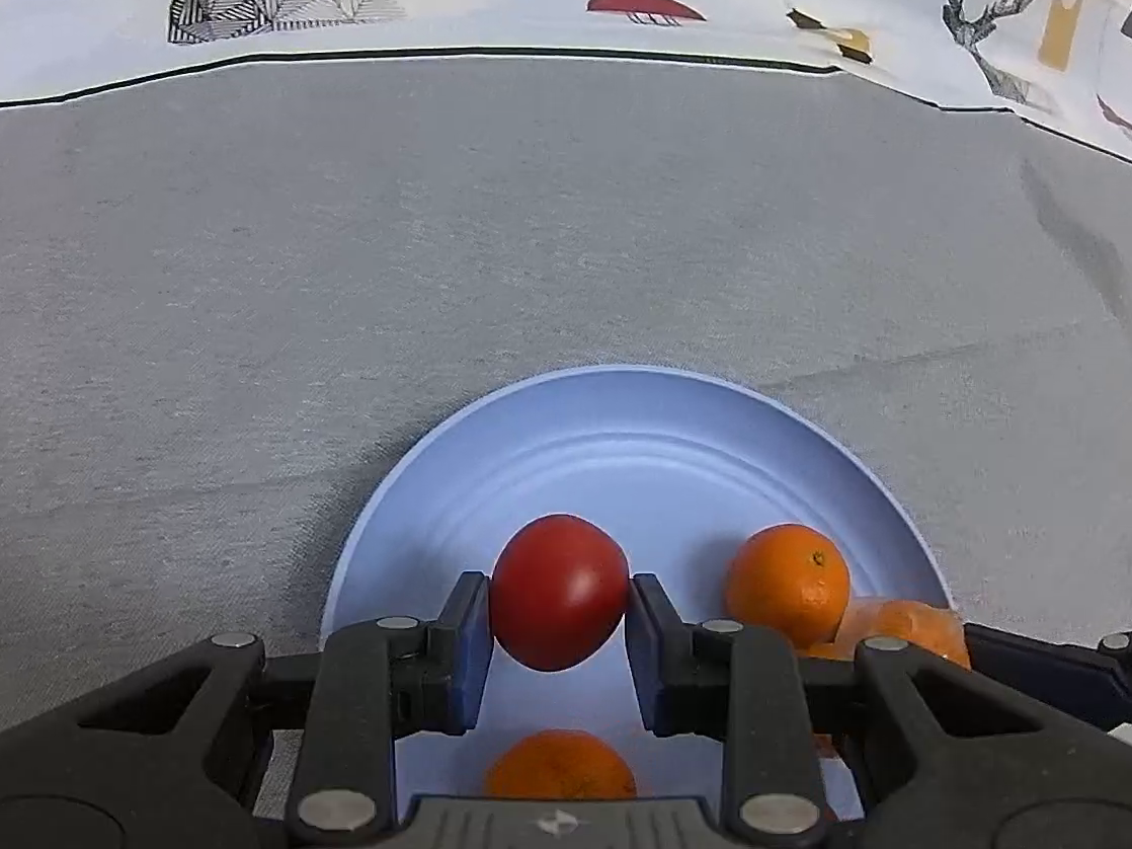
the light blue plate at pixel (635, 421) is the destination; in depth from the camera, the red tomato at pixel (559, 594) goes farther
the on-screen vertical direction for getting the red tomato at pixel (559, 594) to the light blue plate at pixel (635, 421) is up
